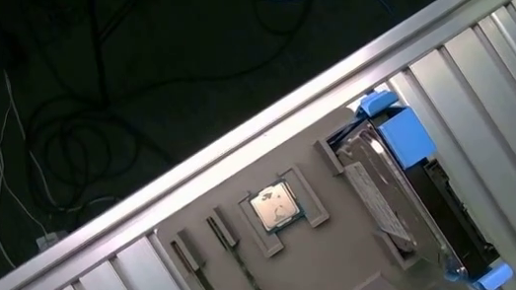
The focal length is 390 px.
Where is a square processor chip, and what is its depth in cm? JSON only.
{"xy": [272, 208], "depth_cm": 33.1}
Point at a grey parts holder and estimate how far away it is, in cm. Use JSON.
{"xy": [321, 256], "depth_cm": 34.2}
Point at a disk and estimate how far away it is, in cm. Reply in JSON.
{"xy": [419, 196], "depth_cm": 20.1}
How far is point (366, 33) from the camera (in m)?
1.153
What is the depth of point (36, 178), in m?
1.136
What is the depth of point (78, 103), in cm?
113.5
